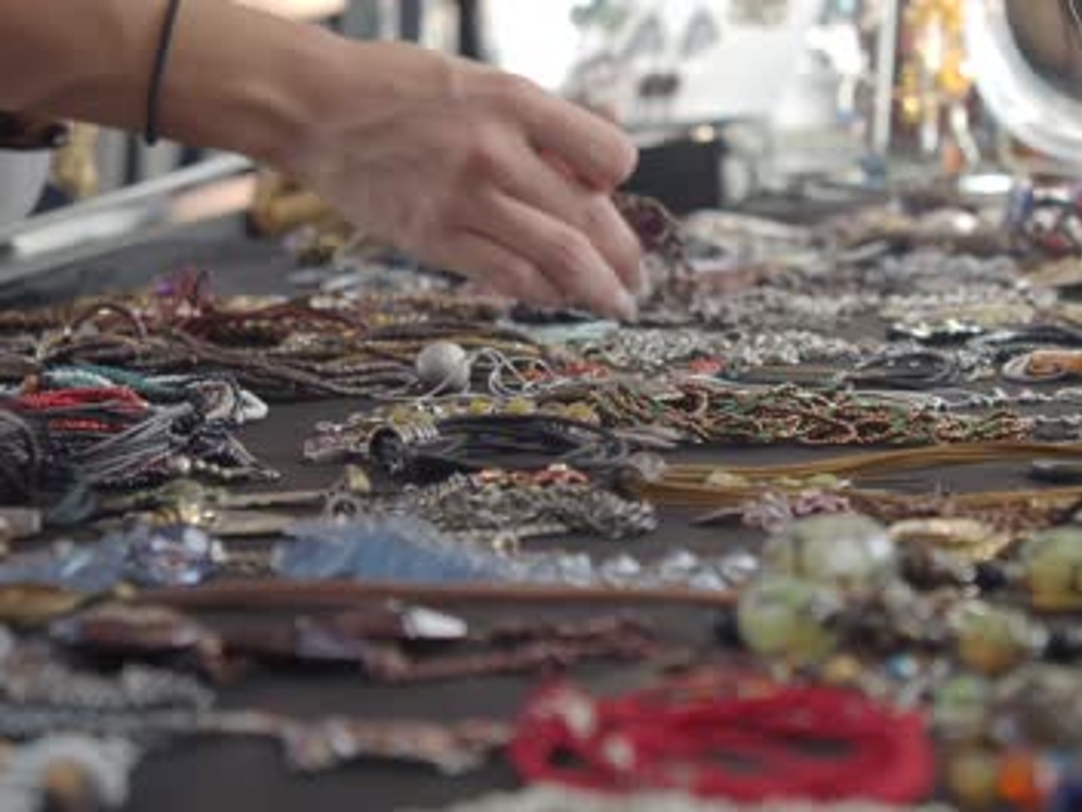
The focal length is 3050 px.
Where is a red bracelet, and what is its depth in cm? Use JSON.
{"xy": [726, 745], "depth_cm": 63.0}
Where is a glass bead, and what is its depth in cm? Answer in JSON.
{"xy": [837, 552], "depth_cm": 68.8}
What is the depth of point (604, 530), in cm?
81.0
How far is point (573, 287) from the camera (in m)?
0.897
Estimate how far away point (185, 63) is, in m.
0.835
